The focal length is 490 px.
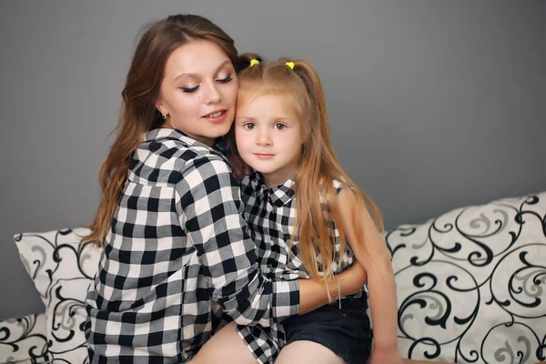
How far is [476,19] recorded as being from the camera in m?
1.81

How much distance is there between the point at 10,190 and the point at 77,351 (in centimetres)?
66

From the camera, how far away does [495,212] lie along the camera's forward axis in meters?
1.73

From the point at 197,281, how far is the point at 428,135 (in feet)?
3.67

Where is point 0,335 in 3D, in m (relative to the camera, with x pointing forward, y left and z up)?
(1.73, 0.96, -0.54)

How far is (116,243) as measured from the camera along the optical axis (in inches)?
48.5

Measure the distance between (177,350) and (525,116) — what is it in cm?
155

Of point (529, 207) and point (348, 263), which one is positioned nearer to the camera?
point (348, 263)

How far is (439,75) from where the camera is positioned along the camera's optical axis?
1842mm

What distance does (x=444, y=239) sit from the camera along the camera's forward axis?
173cm

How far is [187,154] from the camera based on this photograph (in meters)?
1.18

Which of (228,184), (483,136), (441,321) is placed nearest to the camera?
(228,184)

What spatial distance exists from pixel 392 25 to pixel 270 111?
0.82 metres

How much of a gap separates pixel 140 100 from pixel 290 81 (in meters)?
0.42

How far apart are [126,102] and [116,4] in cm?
52

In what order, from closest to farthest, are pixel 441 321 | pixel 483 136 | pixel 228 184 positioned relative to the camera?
pixel 228 184
pixel 441 321
pixel 483 136

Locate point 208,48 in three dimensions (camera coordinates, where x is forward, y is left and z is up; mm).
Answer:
(1259, 165, 343)

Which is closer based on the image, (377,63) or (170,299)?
(170,299)

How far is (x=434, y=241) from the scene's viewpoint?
68.1 inches

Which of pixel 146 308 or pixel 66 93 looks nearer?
pixel 146 308

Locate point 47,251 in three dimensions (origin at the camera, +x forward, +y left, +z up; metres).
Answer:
(1.72, 0.79, -0.25)

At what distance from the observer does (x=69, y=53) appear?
5.55ft

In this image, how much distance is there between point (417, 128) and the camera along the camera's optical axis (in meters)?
1.88
